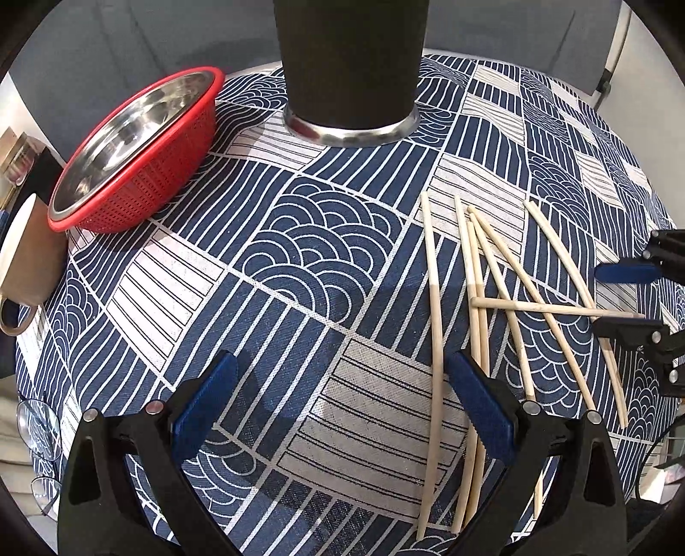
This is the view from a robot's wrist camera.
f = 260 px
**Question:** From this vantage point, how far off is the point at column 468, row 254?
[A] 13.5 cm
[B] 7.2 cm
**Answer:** [A]

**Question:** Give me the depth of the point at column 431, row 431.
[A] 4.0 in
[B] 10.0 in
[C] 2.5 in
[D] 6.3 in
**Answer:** [A]

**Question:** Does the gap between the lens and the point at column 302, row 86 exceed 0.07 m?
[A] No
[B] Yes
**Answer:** [B]

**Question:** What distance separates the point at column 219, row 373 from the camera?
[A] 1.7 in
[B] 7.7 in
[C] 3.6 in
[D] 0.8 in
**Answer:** [C]

